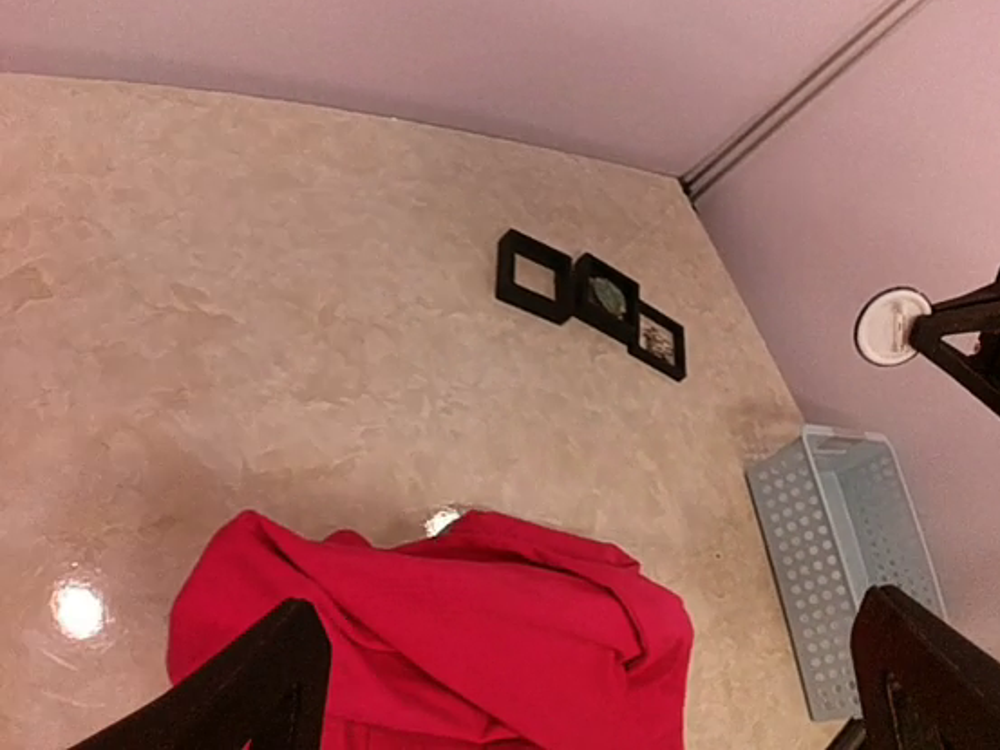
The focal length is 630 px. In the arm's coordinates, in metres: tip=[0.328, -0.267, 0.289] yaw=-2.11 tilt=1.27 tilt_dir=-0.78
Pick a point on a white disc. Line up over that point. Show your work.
White disc: pixel (886, 320)
Where the gripper would land: (246, 701)
Offset right in the picture ≈ 0.182 m
Offset up in the picture ≈ 0.165 m
Picture right, in the arm's axes = (cos(yaw), sin(yaw)) = (cos(-2.11), sin(-2.11)) = (-0.513, -0.858)
Picture up, in the arm's axes = (-sin(yaw), cos(yaw)) = (0.858, -0.513)
Move = offset right * picture right + offset up * picture up = 0.182 * (-0.513, -0.858) + 0.165 * (0.858, -0.513) = (0.048, -0.241) m
New position = tip + move = (0.328, -0.267) + (0.048, -0.241) = (0.376, -0.508) m
Length of the move = sqrt(0.048^2 + (-0.241)^2) = 0.246 m
Lined up before the move (within 0.02 m)? 0.246 >= 0.02, so no
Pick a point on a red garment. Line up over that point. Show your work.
Red garment: pixel (503, 631)
Where the gripper would land: (246, 701)
Offset right in the picture ≈ 0.105 m
Offset up in the picture ≈ 0.056 m
Picture right, in the arm's axes = (cos(yaw), sin(yaw)) = (cos(-2.11), sin(-2.11)) = (-0.513, -0.858)
Picture up, in the arm's axes = (-sin(yaw), cos(yaw)) = (0.858, -0.513)
Move = offset right * picture right + offset up * picture up = 0.105 * (-0.513, -0.858) + 0.056 * (0.858, -0.513) = (-0.006, -0.119) m
New position = tip + move = (0.328, -0.267) + (-0.006, -0.119) = (0.322, -0.386) m
Length of the move = sqrt((-0.006)^2 + (-0.119)^2) = 0.119 m
Lined up before the move (within 0.02 m)? 0.119 >= 0.02, so no
